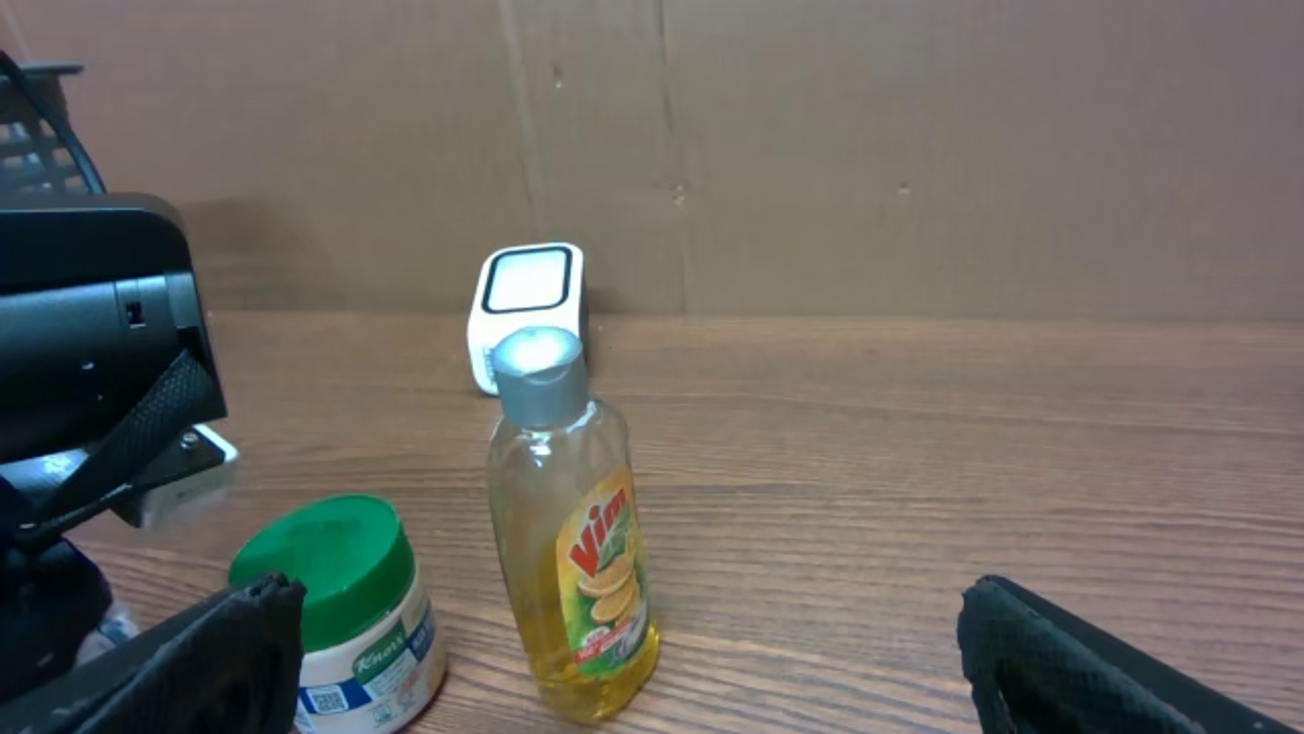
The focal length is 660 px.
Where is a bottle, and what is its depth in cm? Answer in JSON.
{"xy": [573, 553], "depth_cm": 23.1}
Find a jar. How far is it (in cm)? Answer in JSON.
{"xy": [337, 547], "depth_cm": 25.3}
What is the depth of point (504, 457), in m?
0.224
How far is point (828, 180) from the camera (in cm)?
55.5
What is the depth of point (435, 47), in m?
0.597
